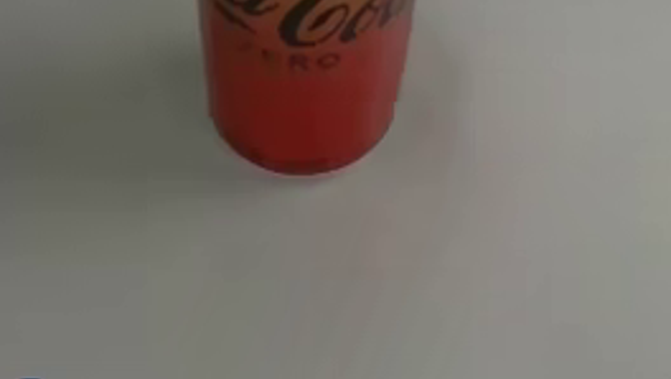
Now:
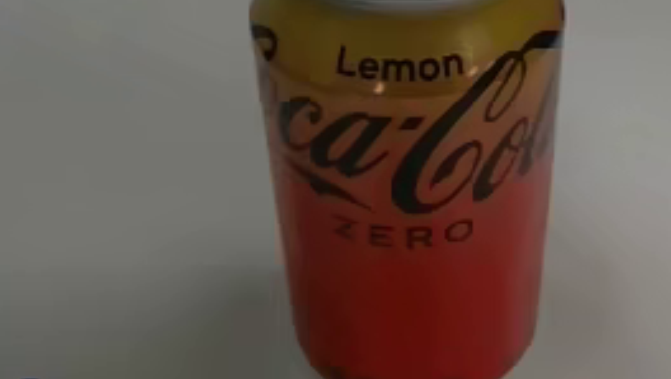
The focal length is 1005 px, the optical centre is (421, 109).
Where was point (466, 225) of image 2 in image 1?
[334, 57]
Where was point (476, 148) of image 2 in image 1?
[344, 9]
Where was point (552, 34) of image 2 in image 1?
out of view
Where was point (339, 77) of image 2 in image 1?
out of view
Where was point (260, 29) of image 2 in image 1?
out of view
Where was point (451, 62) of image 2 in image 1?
out of view
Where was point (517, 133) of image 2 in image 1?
out of view
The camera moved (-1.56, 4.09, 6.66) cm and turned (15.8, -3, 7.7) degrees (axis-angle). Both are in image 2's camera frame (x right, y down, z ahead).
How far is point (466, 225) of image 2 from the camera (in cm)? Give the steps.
In image 1: (334, 57)
Lens distortion: small
Corrected for the turn = (334, 57) rotated by (-15.8, 3, -7.7) degrees = (398, 346)
Shift in y = 346 - 225 = 121 px
Pixels from centre = 346 - 109 = 237 px
Depth = (focal length * move down - pixels from centre * move ahead) / shift = (1005 * 4.09 - 237 * 6.66) / 121 = (4110.45 - 1578.42) / 121 = 2532.03 / 121 = 20.9 cm
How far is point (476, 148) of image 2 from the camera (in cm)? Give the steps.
In image 1: (344, 9)
Lens distortion: small
Corrected for the turn = (344, 9) rotated by (-15.8, 3, -7.7) degrees = (402, 295)
Shift in y = 295 - 148 = 147 px
Pixels from centre = 295 - 109 = 186 px
Depth = (focal length * move down - pixels from centre * move ahead) / shift = (1005 * 4.09 - 186 * 6.66) / 147 = (4110.45 - 1238.76) / 147 = 2871.69 / 147 = 19.5 cm
